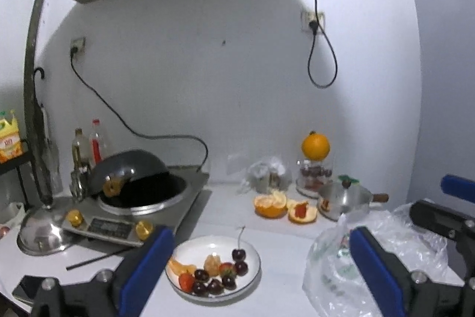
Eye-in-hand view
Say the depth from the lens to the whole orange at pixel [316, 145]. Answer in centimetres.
70.6 cm.
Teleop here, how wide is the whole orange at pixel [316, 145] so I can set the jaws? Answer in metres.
0.092 m.
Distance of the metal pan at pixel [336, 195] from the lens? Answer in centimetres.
66.1 cm.
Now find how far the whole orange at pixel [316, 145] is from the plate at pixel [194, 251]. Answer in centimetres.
47.8 cm.
